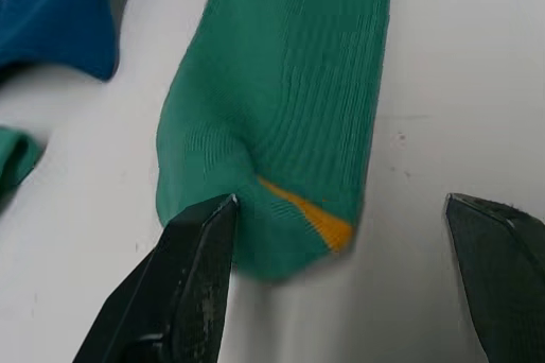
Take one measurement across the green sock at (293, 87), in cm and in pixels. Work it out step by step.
Real size: about 6.3 cm
Edges: (179, 68), (375, 102)
Size in pixels = sqrt((375 - 179)^2 + (102 - 68)^2) = 199 px
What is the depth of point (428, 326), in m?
0.09
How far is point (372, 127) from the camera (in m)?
0.12
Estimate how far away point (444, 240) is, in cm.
10.1
